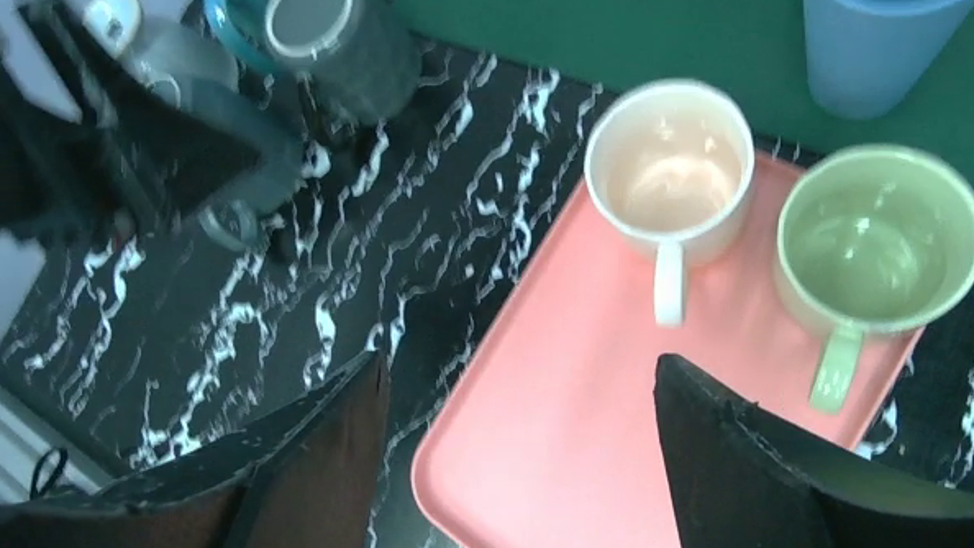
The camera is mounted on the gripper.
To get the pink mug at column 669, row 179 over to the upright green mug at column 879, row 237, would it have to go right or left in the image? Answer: right
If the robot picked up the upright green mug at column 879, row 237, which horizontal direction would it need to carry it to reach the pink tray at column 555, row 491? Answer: left
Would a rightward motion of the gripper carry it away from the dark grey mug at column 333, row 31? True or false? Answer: true
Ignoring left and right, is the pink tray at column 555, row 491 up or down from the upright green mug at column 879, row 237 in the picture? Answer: down
